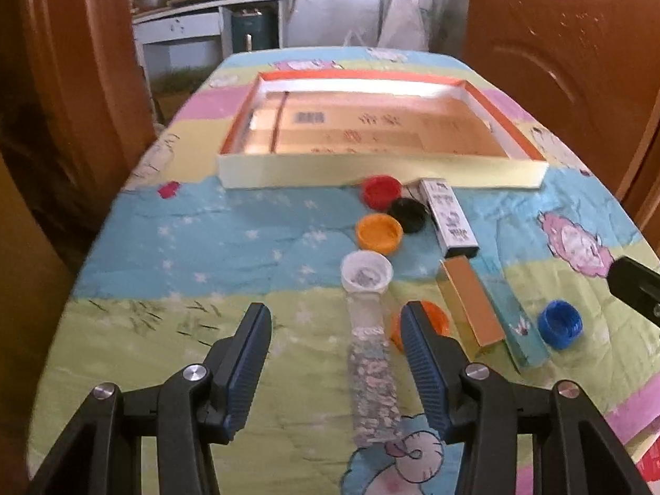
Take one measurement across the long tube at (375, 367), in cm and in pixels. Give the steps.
Real span ≈ 2.0 cm
Endpoints: (348, 371), (391, 366)
Span in the image = √((391 - 348)² + (371 - 366)²) = 43 px
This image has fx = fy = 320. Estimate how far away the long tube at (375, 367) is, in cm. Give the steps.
Distance from the camera = focal length × real span / span in the image = 320 × 2.0 / 43 = 14.9 cm
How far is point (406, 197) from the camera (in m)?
0.240
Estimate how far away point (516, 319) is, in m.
0.163
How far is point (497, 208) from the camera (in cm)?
24.9
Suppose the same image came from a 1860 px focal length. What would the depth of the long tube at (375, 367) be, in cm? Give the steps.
Distance from the camera = focal length × real span / span in the image = 1860 × 2.0 / 43 = 86.5 cm
